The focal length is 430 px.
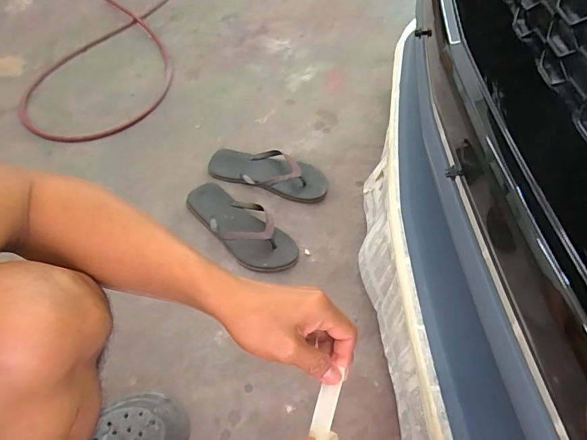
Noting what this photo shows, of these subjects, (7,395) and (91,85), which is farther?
(91,85)

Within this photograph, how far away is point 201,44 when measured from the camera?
4.256ft

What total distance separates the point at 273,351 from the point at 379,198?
496 mm

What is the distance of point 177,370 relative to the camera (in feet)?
2.242

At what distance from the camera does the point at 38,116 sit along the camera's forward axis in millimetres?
1083

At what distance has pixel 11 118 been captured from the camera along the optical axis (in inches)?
43.08

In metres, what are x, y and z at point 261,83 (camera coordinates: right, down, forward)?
(-0.086, -0.373, 1.167)

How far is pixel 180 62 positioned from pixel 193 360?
89.3 cm

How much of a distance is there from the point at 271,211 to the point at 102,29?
3.265ft

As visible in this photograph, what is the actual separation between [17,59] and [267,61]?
0.770 m

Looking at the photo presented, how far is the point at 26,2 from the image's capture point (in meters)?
1.550

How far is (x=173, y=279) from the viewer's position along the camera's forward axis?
1.210ft

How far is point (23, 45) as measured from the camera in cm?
134.1

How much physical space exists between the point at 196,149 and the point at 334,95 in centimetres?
39.7

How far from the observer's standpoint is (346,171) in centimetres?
97.5

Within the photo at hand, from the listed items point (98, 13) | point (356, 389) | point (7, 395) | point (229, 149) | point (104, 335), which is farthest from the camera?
point (98, 13)

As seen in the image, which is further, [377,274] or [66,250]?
[377,274]

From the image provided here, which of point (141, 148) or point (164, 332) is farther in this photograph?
point (141, 148)

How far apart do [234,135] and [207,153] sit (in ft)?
0.313

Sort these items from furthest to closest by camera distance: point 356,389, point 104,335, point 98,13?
point 98,13 → point 356,389 → point 104,335

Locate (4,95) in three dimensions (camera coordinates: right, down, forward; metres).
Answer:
(-0.766, -0.330, 1.136)

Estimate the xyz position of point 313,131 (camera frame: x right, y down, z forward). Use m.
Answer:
(0.049, -0.216, 1.041)

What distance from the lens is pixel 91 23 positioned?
1.441 metres
